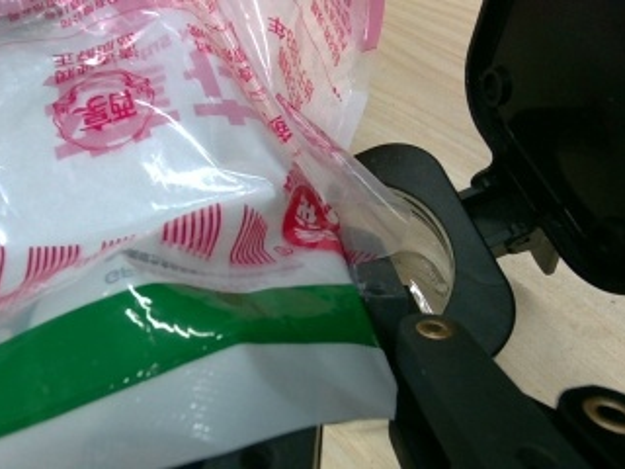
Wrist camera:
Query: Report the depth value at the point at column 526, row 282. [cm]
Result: Depth: 18.7 centimetres.
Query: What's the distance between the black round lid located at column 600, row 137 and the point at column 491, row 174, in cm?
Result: Somewhere around 3.5 centimetres.
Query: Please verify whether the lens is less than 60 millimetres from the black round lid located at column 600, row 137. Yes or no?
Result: no
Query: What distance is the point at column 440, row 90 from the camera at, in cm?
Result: Maybe 24.3 centimetres.
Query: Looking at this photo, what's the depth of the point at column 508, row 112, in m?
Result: About 0.113 metres.
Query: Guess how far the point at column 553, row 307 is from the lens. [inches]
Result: About 7.1 inches.
